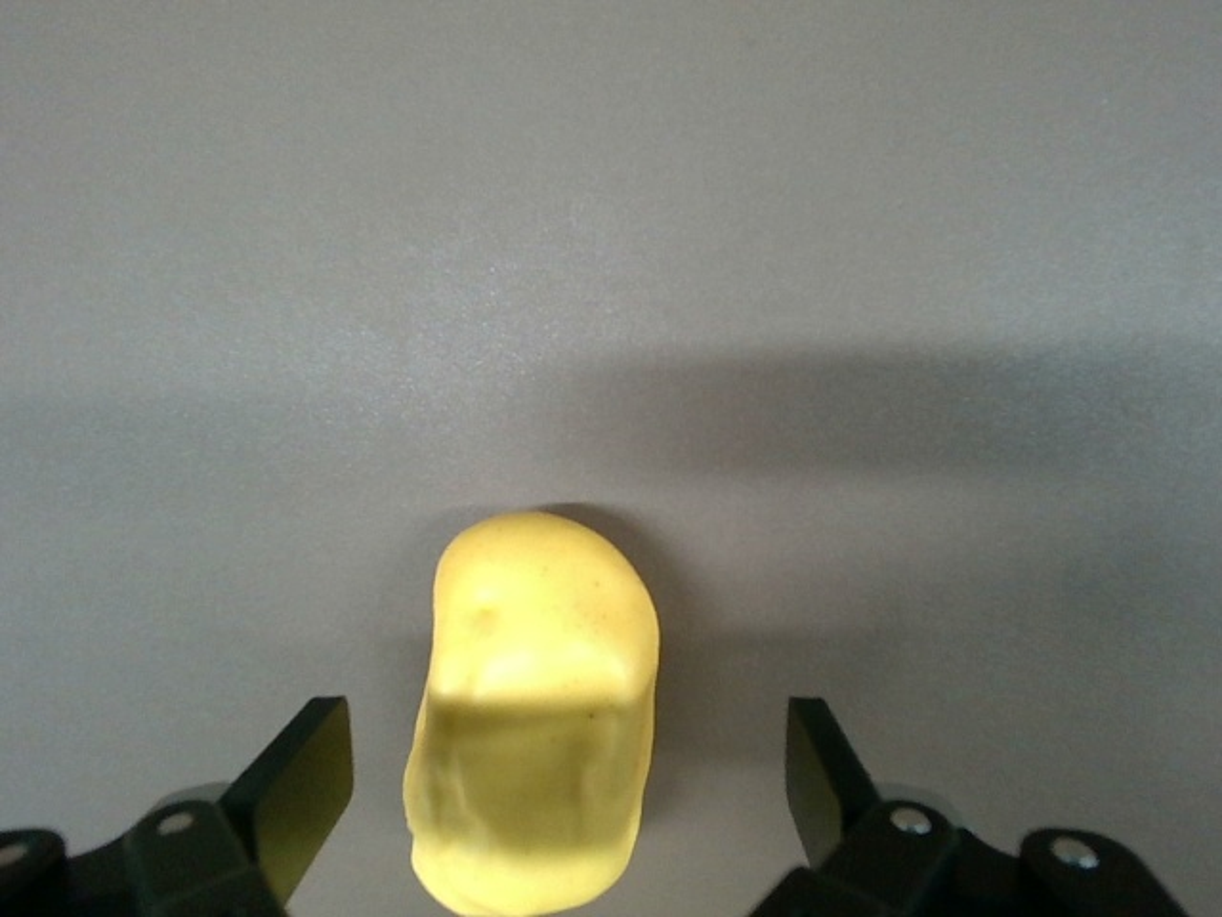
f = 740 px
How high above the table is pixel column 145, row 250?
0 in
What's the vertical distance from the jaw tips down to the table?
1 in
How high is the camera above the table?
7 in
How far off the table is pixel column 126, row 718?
0 in
